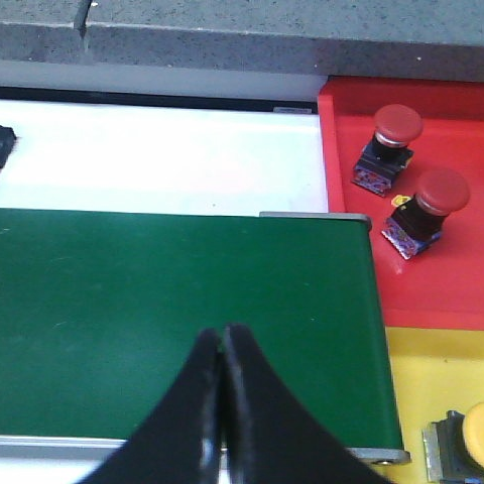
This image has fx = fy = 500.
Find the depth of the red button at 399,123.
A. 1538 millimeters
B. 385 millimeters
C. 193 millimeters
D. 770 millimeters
B

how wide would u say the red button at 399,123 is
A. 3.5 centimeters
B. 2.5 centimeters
A

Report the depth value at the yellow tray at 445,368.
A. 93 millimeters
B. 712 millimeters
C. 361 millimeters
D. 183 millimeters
C

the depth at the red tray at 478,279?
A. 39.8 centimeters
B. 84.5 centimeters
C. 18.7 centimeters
A

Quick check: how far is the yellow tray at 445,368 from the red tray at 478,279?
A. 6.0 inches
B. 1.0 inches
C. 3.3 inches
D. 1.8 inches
C

